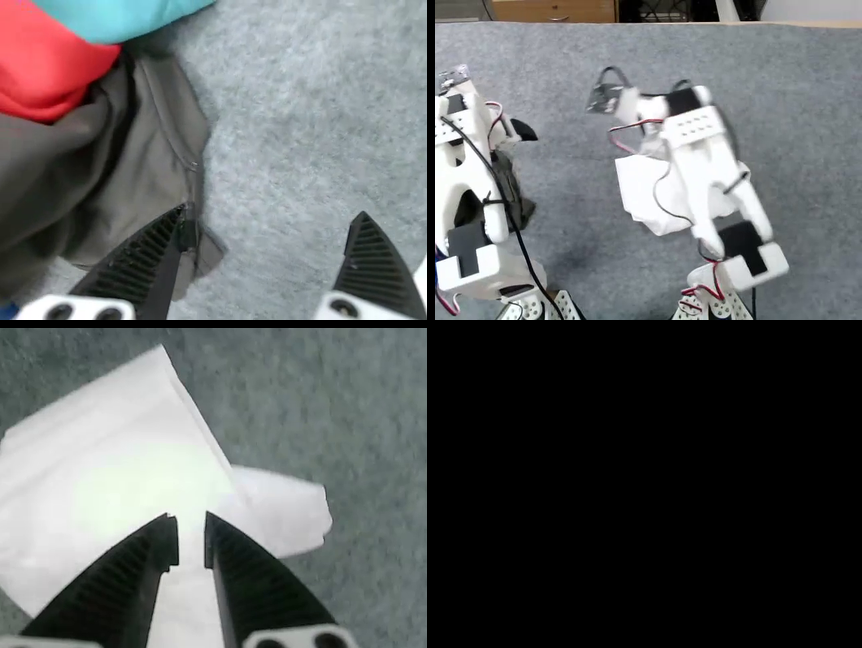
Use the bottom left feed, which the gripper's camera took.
(1) Which has the larger distance to the camera, pixel (x=368, y=348) or pixel (x=5, y=372)?
Solution: pixel (x=368, y=348)
(2) At what distance from the camera does pixel (x=245, y=442) appear?
Solution: 21.0 centimeters
(3) camera to pixel (x=70, y=400) distance pls
Solution: 18.1 centimeters
(4) How far does the camera sit from pixel (x=157, y=550)?
Solution: 11.9 centimeters
(5) Can you tell how far pixel (x=426, y=440) is from the camera?
Solution: 23.6 centimeters
(6) How far is pixel (x=422, y=529) from me, looking through this camera?
Solution: 26.2 centimeters
